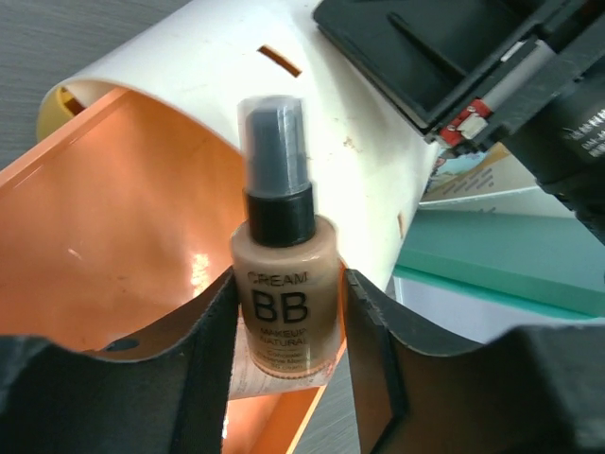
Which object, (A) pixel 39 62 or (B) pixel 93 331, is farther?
(A) pixel 39 62

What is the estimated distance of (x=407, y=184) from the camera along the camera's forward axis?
22.1 cm

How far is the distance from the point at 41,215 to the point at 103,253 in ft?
0.099

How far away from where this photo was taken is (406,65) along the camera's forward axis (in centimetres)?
16.2

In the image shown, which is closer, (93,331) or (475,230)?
(93,331)

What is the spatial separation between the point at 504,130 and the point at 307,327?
104 mm

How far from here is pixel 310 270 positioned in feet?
0.398

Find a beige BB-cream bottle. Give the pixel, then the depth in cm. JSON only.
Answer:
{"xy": [284, 274], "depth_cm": 12.0}

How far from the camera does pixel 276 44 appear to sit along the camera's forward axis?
17.5cm

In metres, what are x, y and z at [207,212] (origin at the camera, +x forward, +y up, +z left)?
(0.207, 0.009, 0.053)

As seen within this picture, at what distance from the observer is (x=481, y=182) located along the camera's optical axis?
20.42 inches

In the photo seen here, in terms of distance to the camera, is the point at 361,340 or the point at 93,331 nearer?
the point at 361,340

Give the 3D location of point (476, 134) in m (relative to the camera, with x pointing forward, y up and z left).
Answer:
(0.143, 0.037, -0.067)

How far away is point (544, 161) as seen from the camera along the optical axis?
0.521 feet

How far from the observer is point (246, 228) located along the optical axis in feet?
0.441

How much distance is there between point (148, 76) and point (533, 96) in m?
0.151

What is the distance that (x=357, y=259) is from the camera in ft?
0.592

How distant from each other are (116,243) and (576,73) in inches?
7.93
